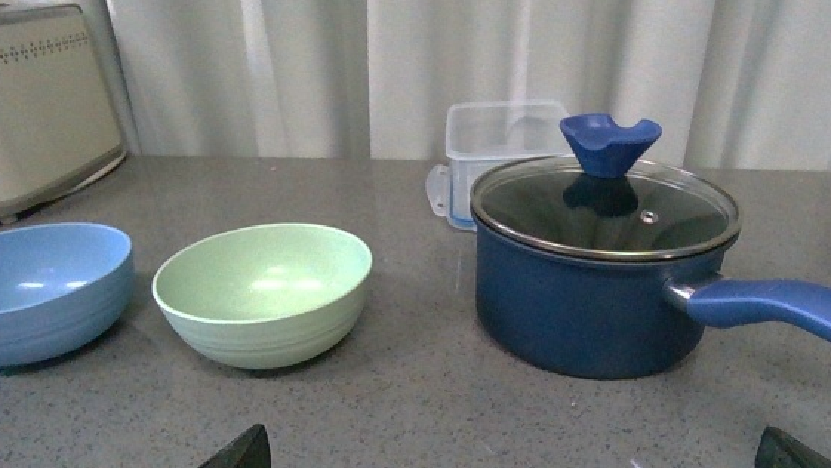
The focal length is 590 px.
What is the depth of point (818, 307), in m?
0.262
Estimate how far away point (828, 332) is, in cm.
25.5
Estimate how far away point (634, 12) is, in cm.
65.8
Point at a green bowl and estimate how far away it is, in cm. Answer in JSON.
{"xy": [267, 295], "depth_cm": 43.3}
